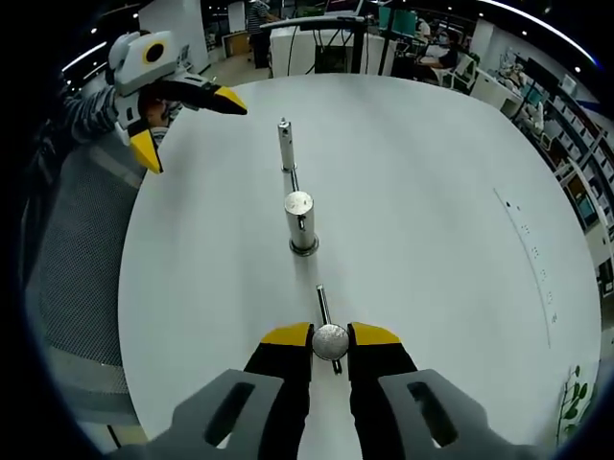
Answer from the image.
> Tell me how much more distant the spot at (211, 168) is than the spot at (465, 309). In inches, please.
3.1 in
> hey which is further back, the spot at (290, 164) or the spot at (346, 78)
The spot at (346, 78)
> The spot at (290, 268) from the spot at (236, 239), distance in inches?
2.5 in
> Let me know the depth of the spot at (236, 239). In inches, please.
7.4 in
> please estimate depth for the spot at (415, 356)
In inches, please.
5.5 in
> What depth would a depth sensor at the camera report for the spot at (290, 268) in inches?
7.0 in
